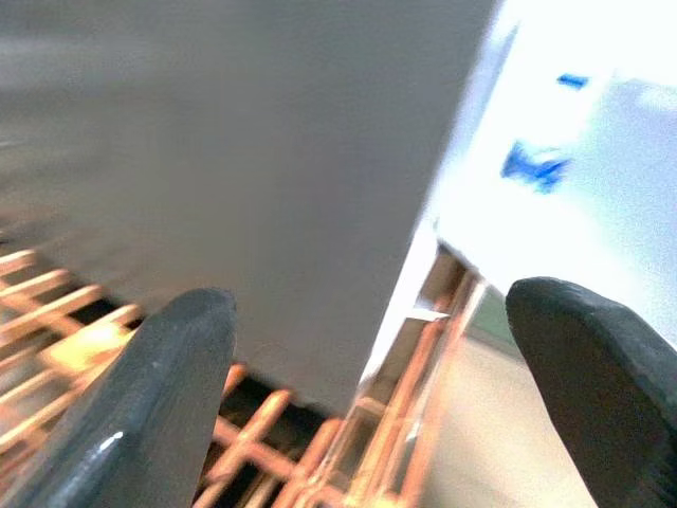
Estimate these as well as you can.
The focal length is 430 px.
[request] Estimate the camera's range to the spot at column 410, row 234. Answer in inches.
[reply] 10.4 in.
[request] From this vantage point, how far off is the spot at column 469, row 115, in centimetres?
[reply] 24.5 cm.
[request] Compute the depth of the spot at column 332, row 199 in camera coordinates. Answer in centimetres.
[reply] 27.3 cm.
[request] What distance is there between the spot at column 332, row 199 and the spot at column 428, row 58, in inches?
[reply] 3.9 in.
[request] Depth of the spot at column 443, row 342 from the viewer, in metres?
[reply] 0.485 m.
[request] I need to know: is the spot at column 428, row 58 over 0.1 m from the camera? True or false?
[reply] True.
